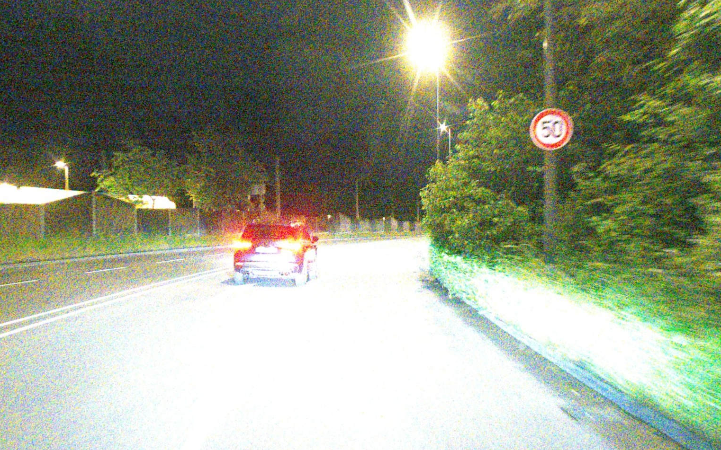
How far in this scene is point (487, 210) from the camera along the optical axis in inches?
596

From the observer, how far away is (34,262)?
26.3m

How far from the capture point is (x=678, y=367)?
5.82 m

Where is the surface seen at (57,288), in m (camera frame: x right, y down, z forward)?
(-6.81, 1.36, 17.00)

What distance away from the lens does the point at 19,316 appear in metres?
12.0

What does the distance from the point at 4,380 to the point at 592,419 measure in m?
5.42

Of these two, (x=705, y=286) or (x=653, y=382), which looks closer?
(x=705, y=286)

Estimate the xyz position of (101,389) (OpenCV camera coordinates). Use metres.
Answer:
(-2.39, 1.45, 6.97)

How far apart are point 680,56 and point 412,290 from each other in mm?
10188

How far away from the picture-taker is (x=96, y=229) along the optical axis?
36265mm

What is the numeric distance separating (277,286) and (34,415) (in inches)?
499

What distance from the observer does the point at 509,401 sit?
6.94 metres

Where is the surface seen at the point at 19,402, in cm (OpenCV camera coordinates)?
(-286, 143, 634)

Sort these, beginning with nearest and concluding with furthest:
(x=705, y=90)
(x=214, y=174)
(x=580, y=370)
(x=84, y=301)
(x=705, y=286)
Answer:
(x=705, y=286), (x=580, y=370), (x=705, y=90), (x=84, y=301), (x=214, y=174)

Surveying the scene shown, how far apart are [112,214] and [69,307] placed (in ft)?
83.3

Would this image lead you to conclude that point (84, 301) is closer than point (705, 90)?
No

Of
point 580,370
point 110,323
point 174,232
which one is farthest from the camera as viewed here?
point 174,232

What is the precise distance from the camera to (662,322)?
582 cm

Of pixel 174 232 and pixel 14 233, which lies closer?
pixel 14 233

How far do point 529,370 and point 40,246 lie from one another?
24682 mm

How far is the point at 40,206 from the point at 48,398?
27610 mm

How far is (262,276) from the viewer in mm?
18016

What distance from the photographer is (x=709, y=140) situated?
1069 centimetres
